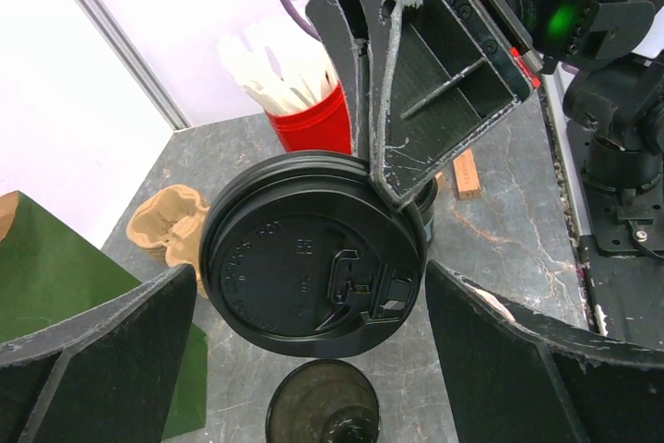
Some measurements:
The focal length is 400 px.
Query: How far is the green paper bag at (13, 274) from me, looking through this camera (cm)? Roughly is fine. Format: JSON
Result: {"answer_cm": 27}
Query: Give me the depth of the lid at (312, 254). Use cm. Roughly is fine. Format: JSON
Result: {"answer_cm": 14}
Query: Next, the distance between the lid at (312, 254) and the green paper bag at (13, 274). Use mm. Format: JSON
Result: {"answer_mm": 241}
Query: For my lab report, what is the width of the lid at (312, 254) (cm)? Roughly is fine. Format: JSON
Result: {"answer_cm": 8}
